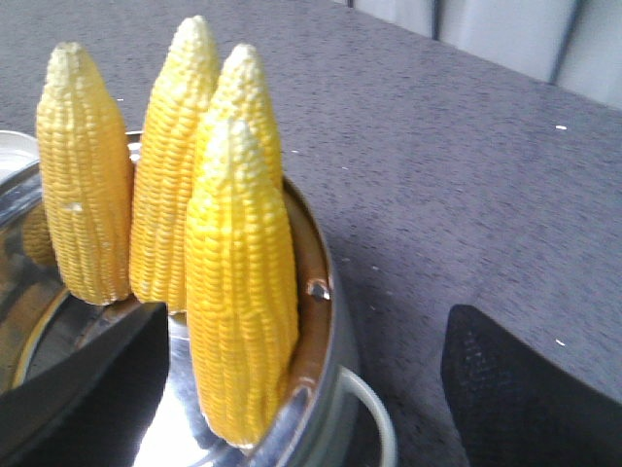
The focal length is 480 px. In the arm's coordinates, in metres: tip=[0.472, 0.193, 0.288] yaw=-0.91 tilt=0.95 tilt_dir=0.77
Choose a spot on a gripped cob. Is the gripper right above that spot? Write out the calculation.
Gripped cob: pixel (81, 126)
Going straight down, the gripper lands at: (341, 424)
Gap right in the image: about -0.116 m
Gap up in the image: about 0.123 m
Image right, in the arm's axes = (cos(yaw), sin(yaw)) = (cos(-0.91), sin(-0.91)) = (0.614, -0.790)
Image up, in the arm's axes = (-sin(yaw), cos(yaw)) = (0.790, 0.614)
Move = gap right * image right + gap up * image up = -0.116 * (0.614, -0.790) + 0.123 * (0.790, 0.614) = (0.026, 0.167) m
Goal = tip + move = (0.472, 0.193) + (0.026, 0.167) = (0.498, 0.360) m
Distance to move = sqrt(0.026^2 + 0.167^2) = 0.169 m
Lined up (within 0.02 m)? 0.169 >= 0.02, so no
